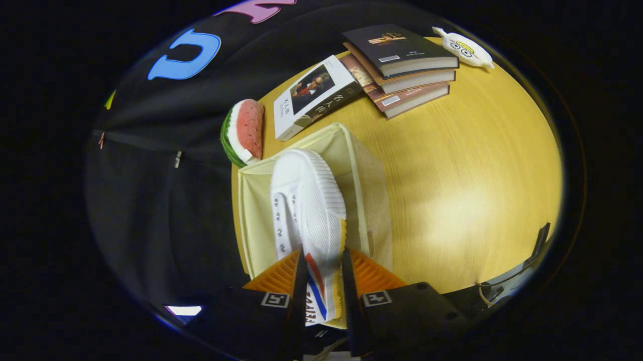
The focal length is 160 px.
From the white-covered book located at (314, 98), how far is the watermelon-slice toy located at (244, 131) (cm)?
24.9

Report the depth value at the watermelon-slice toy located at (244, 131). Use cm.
43.2

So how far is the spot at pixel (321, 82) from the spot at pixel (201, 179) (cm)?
96.7

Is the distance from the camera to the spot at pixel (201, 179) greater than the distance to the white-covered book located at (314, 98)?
yes

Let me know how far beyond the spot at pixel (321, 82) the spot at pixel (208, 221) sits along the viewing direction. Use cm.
49.6

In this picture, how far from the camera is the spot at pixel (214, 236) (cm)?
80.7

